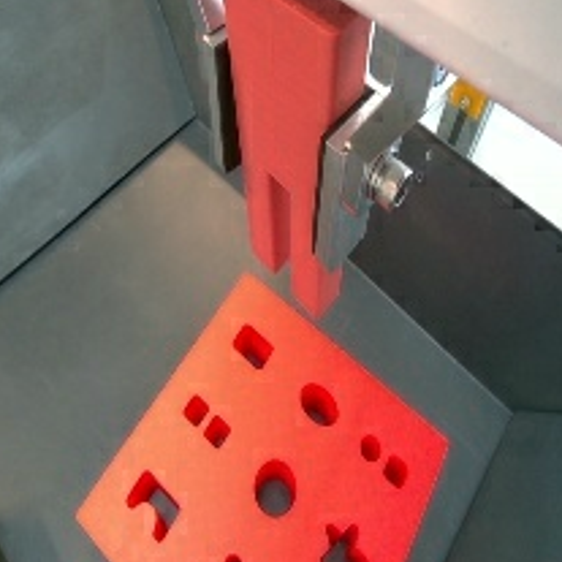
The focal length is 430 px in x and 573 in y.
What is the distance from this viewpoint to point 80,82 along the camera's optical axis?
0.522 metres

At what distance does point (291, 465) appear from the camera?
1.205ft

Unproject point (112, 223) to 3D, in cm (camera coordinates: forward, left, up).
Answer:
(52.6, 21.3, 5.4)

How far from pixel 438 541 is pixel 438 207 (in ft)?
0.760

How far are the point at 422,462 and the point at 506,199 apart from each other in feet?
0.597

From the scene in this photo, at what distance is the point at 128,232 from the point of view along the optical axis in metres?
0.522

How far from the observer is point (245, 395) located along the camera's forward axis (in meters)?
0.391

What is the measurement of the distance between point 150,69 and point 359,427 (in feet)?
1.455

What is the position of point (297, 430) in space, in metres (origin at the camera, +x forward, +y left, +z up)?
(0.380, -0.014, -0.100)

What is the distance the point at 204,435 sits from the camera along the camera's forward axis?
1.233 feet

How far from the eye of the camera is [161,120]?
58.1cm

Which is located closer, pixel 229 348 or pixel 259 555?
pixel 259 555

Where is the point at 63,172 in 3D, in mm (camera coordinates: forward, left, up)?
(514, 270, 101)

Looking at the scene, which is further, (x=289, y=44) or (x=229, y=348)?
(x=229, y=348)

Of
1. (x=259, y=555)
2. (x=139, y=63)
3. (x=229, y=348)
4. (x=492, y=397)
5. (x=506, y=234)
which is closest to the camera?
(x=259, y=555)

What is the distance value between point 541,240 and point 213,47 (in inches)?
12.64

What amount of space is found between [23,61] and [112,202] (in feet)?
0.519

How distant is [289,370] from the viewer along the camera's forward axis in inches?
15.88

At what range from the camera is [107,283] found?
49.1 cm

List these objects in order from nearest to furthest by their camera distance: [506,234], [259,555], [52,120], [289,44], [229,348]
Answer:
1. [289,44]
2. [259,555]
3. [506,234]
4. [229,348]
5. [52,120]

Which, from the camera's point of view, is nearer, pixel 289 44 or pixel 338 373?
pixel 289 44

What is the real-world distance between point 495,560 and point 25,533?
413 millimetres

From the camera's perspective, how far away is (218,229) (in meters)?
0.529
